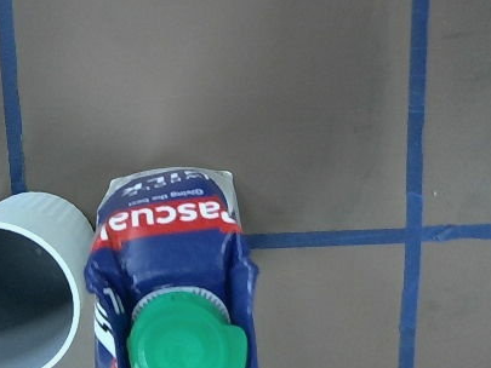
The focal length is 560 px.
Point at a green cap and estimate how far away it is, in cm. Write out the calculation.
Pixel: (186, 350)
Endpoints: (127, 346), (246, 346)
Span in pixels = 246 − 127 = 119 px
Actual span ≈ 3.5 cm
Distance = focal length × actual span ÷ span in pixels = 560 × 3.5 ÷ 119 = 16.5 cm
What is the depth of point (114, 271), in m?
0.174
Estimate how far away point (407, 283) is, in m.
0.359
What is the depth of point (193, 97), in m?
0.340
